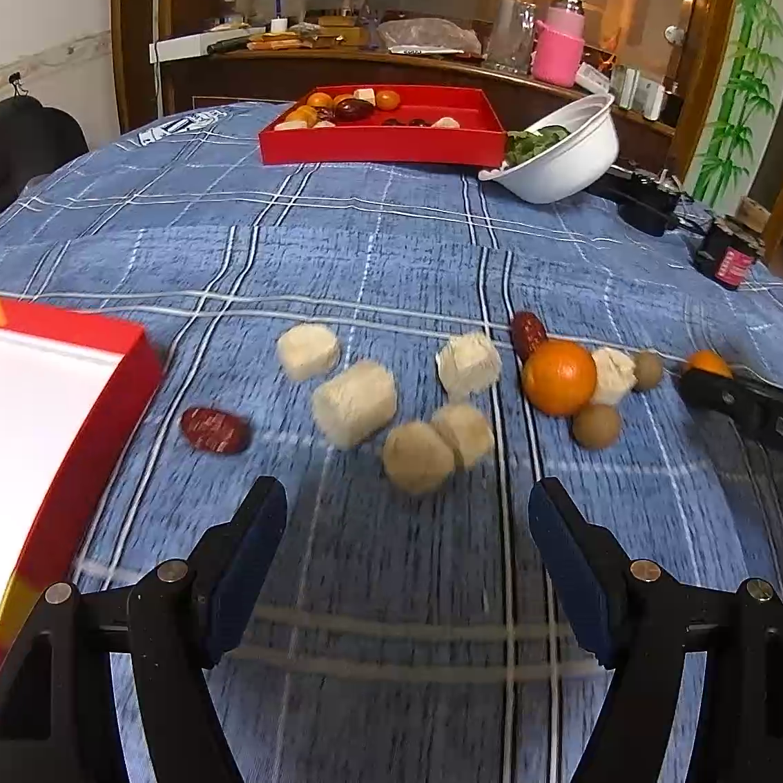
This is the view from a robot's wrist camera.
The large red-walled tray at (x=476, y=142) is where the beige rough chunk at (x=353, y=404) has to end up. Which way does it move, left or right?
right
In terms of the image's left and right, which way does the orange at (x=561, y=373) go to reach the beige rough chunk?
left
does moving the large red-walled tray at (x=476, y=142) to the beige rough chunk mean bringing it closer to the camera or farther from the camera?
closer
depth relative to the camera, the large red-walled tray at (x=476, y=142) vs the orange at (x=561, y=373): farther or closer?
farther
For reaching the large red-walled tray at (x=476, y=142), does the beige rough chunk go up or down in the picture?
up
Does the beige rough chunk measure wider than 1.6 cm? (Y/N)
Y
The large red-walled tray at (x=476, y=142) doesn't move. Which direction in the frame, up or down, does the orange at (x=561, y=373) have to travel to reach it?
up
